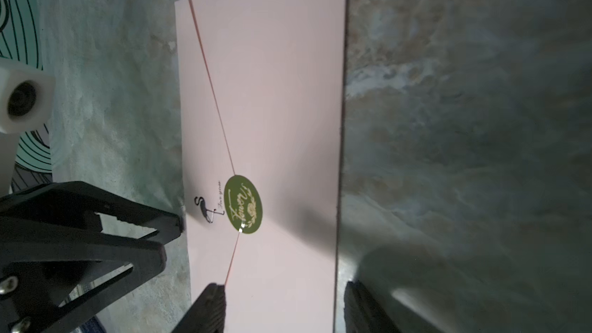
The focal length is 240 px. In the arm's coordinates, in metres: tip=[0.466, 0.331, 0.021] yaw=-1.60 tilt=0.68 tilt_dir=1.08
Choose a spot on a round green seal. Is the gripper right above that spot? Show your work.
Round green seal: at (242, 198)
Going straight down, the gripper lands at: (305, 271)
Gap right in the picture ≈ -0.043 m
Gap up in the picture ≈ 0.023 m
Picture right, in the arm's axes = (cos(yaw), sin(yaw)) = (cos(-1.60), sin(-1.60)) = (-0.029, -1.000)
Picture up, in the arm's axes = (-sin(yaw), cos(yaw)) = (1.000, -0.029)
Move = gap right * picture right + gap up * picture up = -0.043 * (-0.029, -1.000) + 0.023 * (1.000, -0.029) = (0.024, 0.042) m
Target = tip + move = (0.466, 0.331) + (0.024, 0.042) = (0.490, 0.373) m
Length of the move = sqrt(0.024^2 + 0.042^2) = 0.048 m
Lined up (within 0.02 m)? 0.048 >= 0.02, so no
